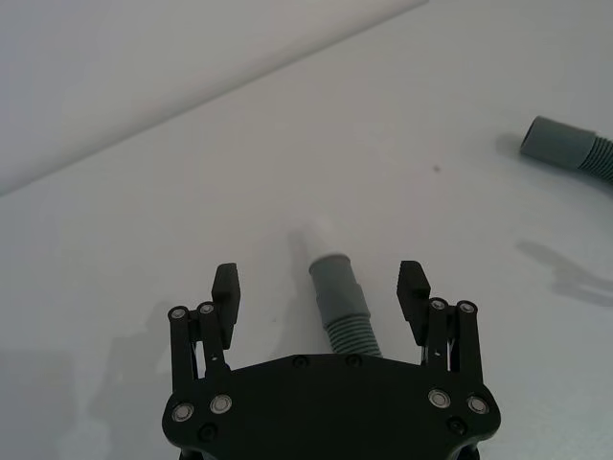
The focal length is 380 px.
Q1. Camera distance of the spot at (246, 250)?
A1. The picture puts the spot at (246, 250) at a depth of 26.3 cm.

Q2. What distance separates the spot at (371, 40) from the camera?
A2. The picture puts the spot at (371, 40) at a depth of 38.5 cm.

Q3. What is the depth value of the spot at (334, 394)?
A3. The range from the camera to the spot at (334, 394) is 10.5 cm.

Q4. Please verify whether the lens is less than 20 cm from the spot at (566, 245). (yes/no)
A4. No

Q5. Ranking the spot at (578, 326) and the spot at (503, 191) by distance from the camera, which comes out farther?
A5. Seen from the camera, of the spot at (578, 326) and the spot at (503, 191) the further one is the spot at (503, 191).

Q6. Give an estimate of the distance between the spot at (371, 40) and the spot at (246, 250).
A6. The vector from the spot at (371, 40) to the spot at (246, 250) has a length of 26.5 cm.

